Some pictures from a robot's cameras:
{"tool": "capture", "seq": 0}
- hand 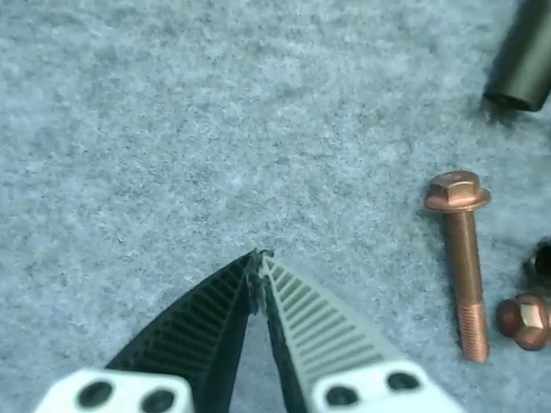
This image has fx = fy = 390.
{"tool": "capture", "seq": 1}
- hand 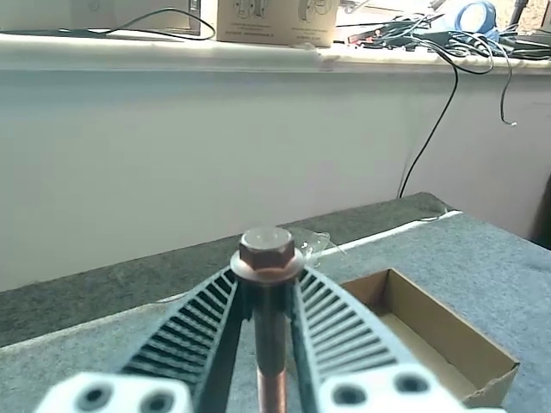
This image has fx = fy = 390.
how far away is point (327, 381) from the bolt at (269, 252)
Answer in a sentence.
The actual distance between the bolt at (269, 252) and point (327, 381) is close to 1.6 in.
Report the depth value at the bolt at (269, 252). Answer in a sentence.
The bolt at (269, 252) has a depth from the camera of 4.4 in.
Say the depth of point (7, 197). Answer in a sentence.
Point (7, 197) has a depth from the camera of 16.0 in.
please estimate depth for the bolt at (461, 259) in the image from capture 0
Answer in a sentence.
Looking through the camera, the bolt at (461, 259) in the image from capture 0 is about 5.4 in away.
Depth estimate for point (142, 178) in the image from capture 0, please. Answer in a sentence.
The distance between the lens and point (142, 178) in the image from capture 0 is 5.8 in.
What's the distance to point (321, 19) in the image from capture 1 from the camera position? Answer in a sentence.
The picture puts point (321, 19) in the image from capture 1 at a depth of 21.3 in.
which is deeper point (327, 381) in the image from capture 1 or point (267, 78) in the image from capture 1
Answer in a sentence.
Of point (327, 381) in the image from capture 1 and point (267, 78) in the image from capture 1, the one with the larger depth is point (267, 78) in the image from capture 1.
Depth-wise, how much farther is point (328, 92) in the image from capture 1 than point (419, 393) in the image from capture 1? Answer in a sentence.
The difference in camera distance, point (328, 92) in the image from capture 1 minus point (419, 393) in the image from capture 1, is 19.9 in.
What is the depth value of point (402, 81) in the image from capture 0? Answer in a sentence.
From where the picture was taken, point (402, 81) in the image from capture 0 is about 5.3 in away.
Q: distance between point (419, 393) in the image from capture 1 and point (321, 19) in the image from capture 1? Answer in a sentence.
The Euclidean distance from point (419, 393) in the image from capture 1 to point (321, 19) in the image from capture 1 measures 21.8 in.
